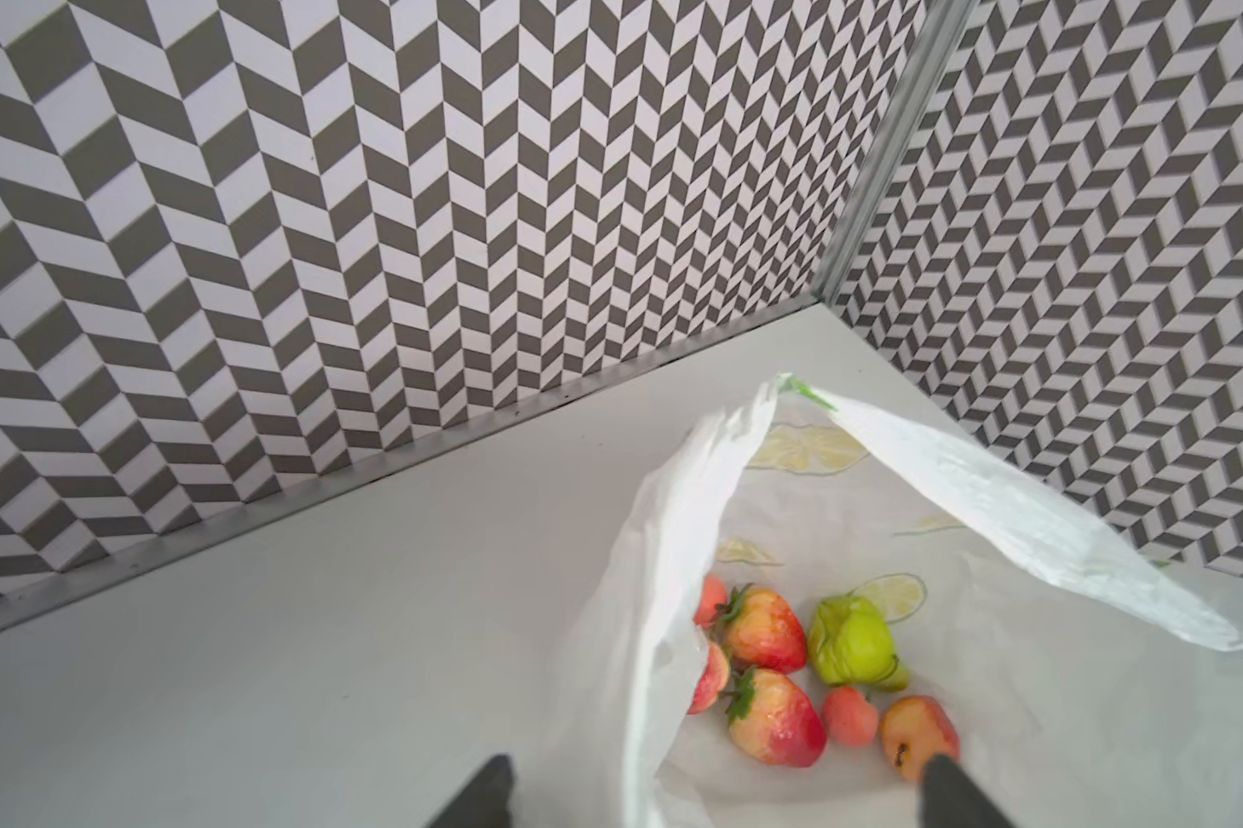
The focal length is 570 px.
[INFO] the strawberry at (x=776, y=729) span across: 0.07 meters
